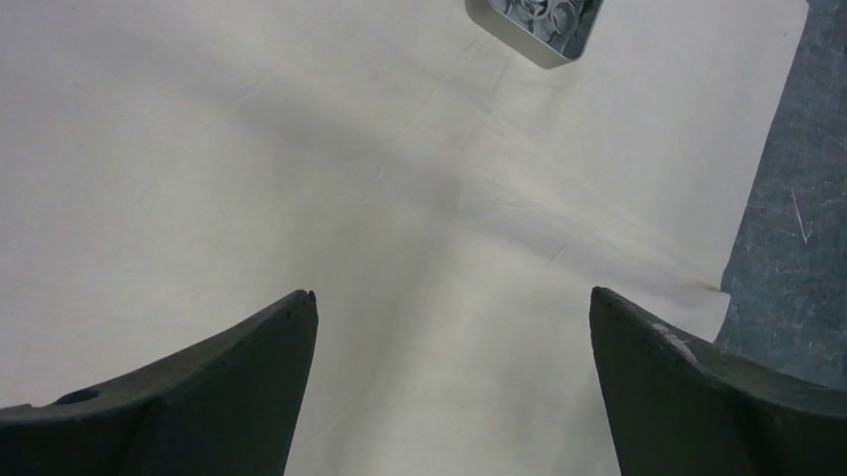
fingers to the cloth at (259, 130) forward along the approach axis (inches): 6.0
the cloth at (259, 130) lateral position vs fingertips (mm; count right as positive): -113
